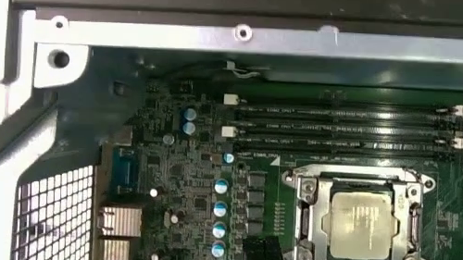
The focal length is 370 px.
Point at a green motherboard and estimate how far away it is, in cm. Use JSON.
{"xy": [216, 146], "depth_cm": 24.6}
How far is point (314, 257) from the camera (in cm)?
23.8
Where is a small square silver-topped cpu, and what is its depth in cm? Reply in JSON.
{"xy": [362, 220], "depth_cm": 23.6}
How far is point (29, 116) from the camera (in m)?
0.108
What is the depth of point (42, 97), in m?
0.108
